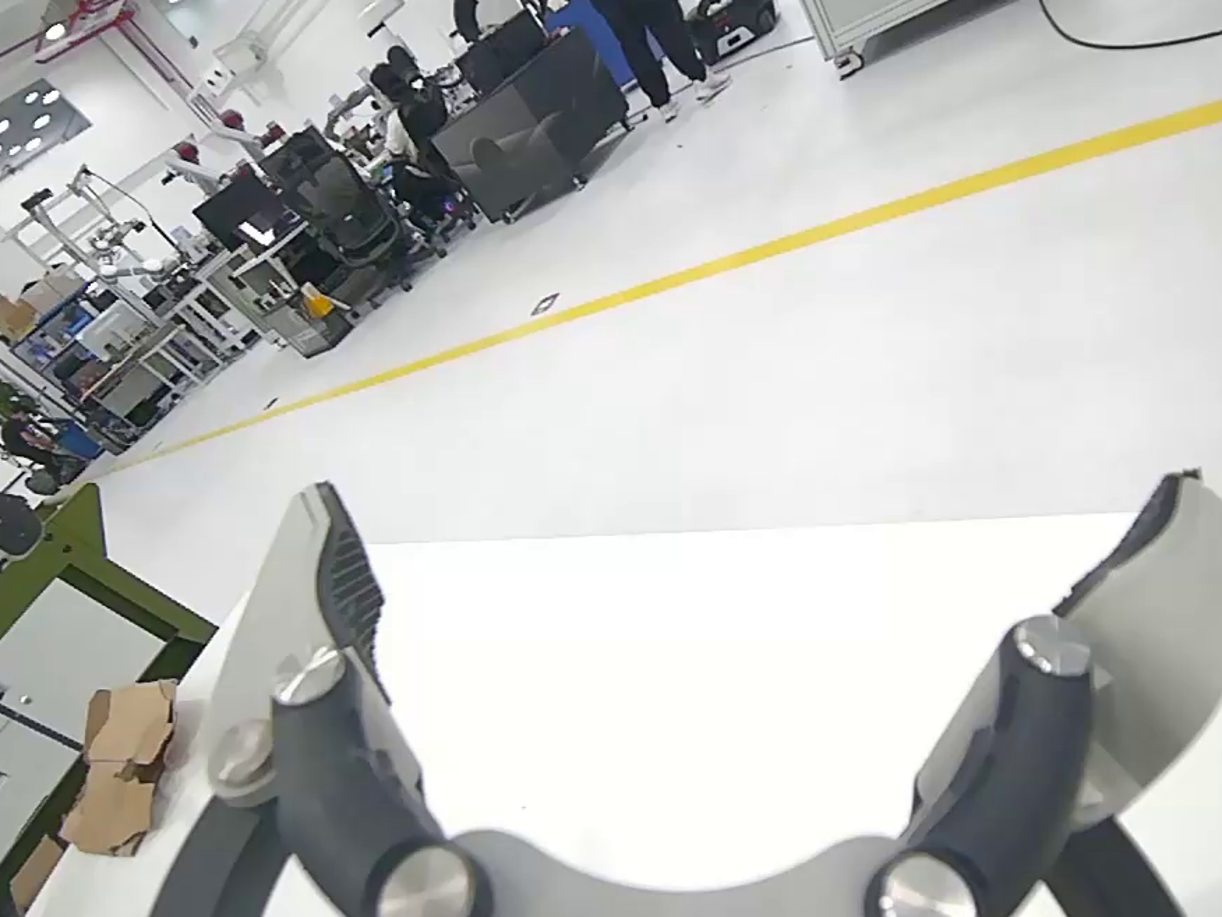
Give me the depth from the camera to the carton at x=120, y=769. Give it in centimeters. 54.3
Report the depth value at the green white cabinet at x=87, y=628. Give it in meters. 1.025
